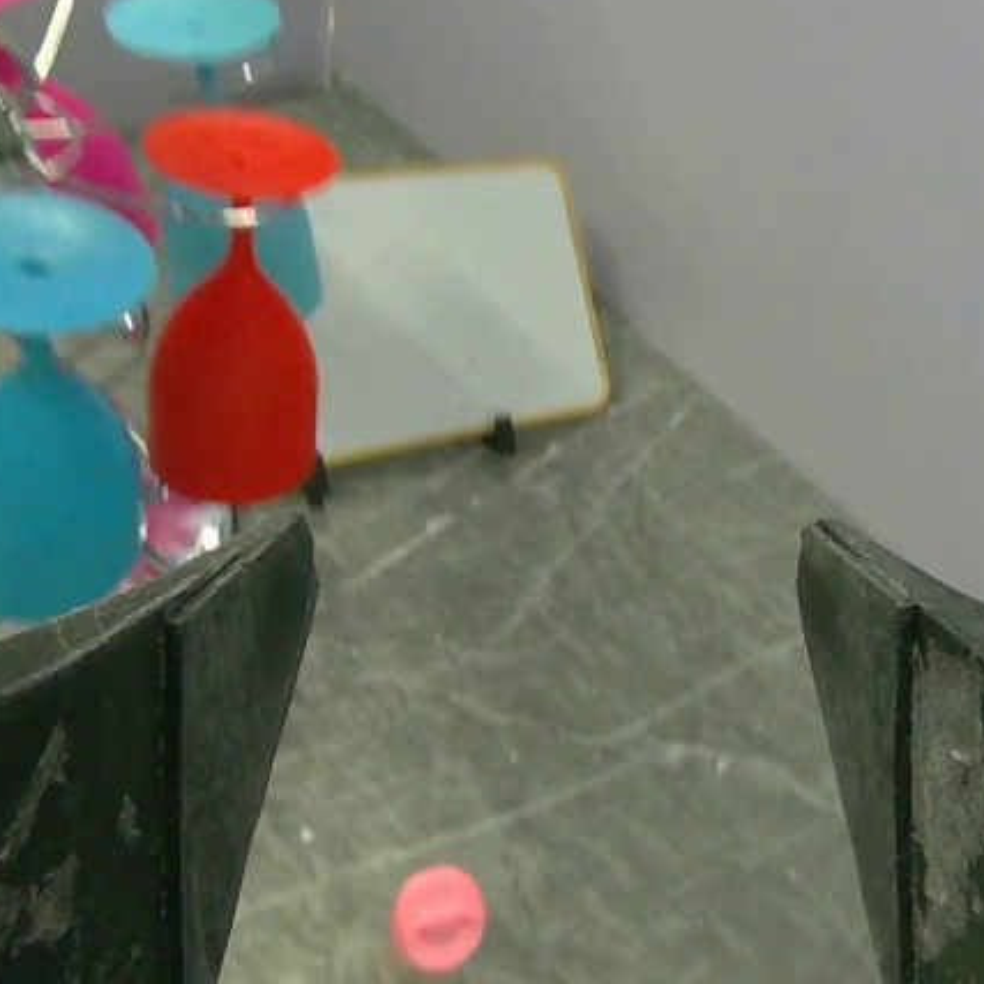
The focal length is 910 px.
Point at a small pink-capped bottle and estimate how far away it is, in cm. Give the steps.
Location: (438, 927)
Endpoints: (392, 919), (483, 934)
Size in pixels = √((483 - 392)² + (934 - 919)²) = 92 px
True size ≈ 4.1 cm
Depth = focal length × true size / size in pixels = 910 × 4.1 / 92 = 40.6 cm
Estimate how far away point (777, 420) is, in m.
0.782
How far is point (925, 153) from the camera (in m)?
0.582
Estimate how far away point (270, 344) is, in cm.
40.7
